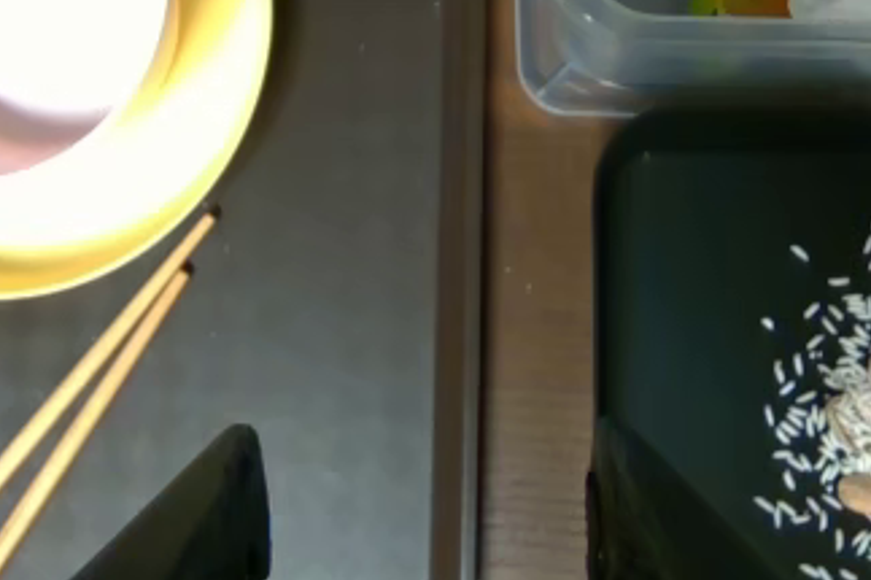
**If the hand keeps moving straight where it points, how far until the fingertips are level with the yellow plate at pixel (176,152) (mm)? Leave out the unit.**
205

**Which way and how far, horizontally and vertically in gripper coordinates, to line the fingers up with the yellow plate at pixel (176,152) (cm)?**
left by 8.2, down by 4.6

